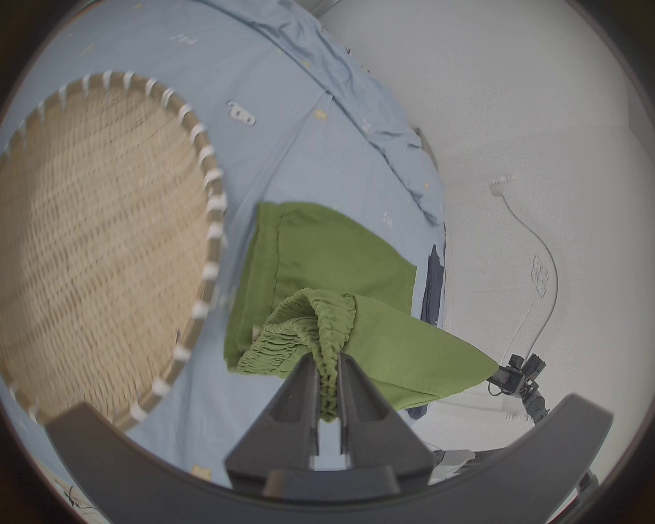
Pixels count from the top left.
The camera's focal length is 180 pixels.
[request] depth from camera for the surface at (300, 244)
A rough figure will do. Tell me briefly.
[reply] Close to 22 cm.
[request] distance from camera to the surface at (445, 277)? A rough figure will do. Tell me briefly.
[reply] Maybe 96 cm.
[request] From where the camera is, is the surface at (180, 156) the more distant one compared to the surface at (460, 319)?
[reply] no
